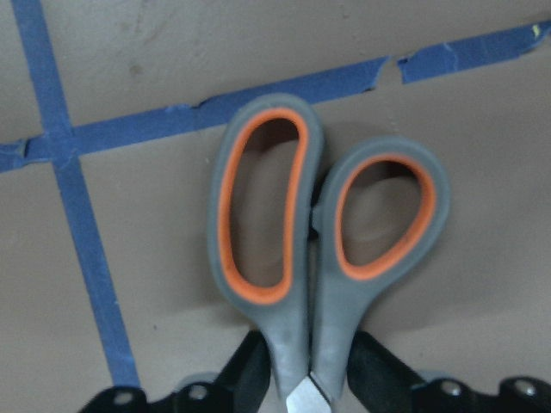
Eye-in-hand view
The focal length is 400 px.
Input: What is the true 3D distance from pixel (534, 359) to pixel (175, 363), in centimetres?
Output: 13.2 centimetres
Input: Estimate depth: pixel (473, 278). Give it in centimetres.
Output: 14.2 centimetres
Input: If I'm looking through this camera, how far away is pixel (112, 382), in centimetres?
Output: 15.1 centimetres
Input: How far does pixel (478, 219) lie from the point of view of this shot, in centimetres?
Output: 13.9 centimetres
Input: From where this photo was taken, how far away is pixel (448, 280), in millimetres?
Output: 143 millimetres
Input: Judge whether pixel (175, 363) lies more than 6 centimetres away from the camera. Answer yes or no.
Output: yes
